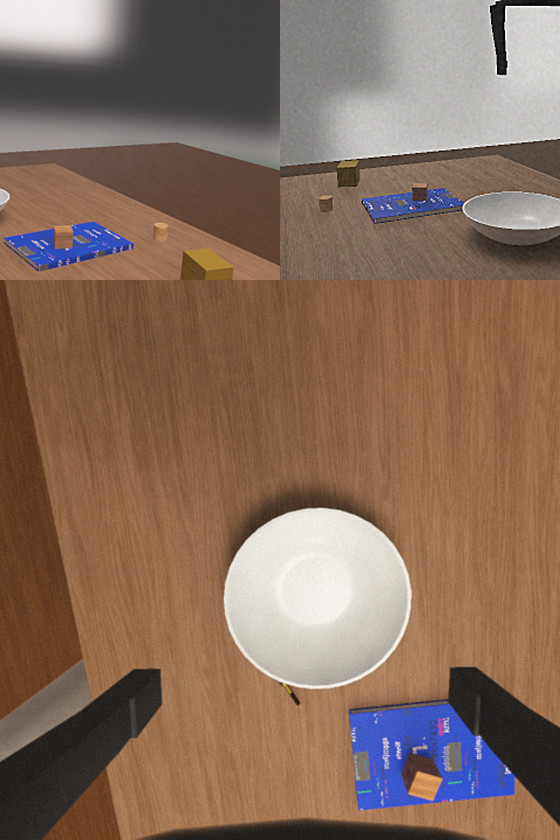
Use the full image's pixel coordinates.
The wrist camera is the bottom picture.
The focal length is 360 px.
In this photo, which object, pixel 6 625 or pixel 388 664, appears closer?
pixel 388 664

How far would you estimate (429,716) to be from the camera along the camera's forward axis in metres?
0.392

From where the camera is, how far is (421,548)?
36.9cm

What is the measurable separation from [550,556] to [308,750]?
0.342 metres

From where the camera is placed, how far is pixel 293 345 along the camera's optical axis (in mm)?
344

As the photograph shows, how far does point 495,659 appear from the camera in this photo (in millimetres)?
386

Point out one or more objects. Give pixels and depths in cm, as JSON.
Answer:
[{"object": "bowl", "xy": [317, 599], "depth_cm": 38.2}, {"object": "cube", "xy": [421, 777], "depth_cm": 37.4}, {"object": "bolt", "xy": [291, 693], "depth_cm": 40.0}, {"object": "book", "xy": [424, 737], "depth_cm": 39.7}]

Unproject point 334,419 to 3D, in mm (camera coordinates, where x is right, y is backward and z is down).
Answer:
(54, -353, -138)

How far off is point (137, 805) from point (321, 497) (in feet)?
1.372

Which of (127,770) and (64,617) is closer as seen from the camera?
(127,770)

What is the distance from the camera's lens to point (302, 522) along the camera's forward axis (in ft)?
1.131

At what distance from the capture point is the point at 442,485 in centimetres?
35.7

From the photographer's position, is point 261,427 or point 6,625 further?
point 6,625

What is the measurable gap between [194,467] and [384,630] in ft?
0.820

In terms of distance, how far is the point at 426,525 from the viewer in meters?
0.365

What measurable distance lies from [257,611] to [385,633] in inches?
5.16

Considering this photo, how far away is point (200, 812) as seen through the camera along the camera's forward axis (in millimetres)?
442

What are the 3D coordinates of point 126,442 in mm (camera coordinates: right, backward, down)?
(-150, -370, -116)
